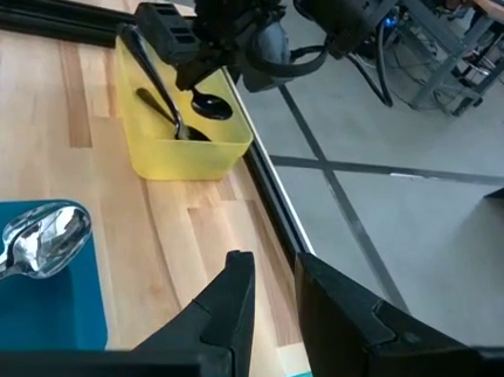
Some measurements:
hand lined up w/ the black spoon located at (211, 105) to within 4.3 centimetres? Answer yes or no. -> no
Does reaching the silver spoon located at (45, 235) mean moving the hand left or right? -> left
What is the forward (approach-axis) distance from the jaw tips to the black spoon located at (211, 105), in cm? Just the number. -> 35.6
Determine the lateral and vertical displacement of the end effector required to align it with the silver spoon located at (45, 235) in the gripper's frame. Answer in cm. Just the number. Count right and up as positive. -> [-14.8, -5.2]
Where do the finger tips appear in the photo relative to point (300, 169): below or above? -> below
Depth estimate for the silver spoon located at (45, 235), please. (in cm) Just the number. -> 25.8
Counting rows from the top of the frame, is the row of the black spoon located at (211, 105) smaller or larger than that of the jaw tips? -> smaller
